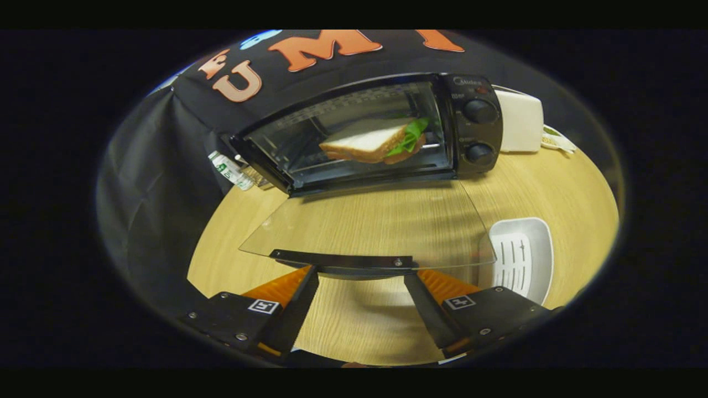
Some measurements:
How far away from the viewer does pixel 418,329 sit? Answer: 14.8 centimetres.
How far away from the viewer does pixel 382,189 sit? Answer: 29.6 centimetres.
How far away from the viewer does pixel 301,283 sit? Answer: 11.3 centimetres.
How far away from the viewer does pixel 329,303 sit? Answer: 21.0 centimetres.
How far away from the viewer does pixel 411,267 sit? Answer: 12.6 centimetres.
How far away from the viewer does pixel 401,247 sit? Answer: 22.0 centimetres.
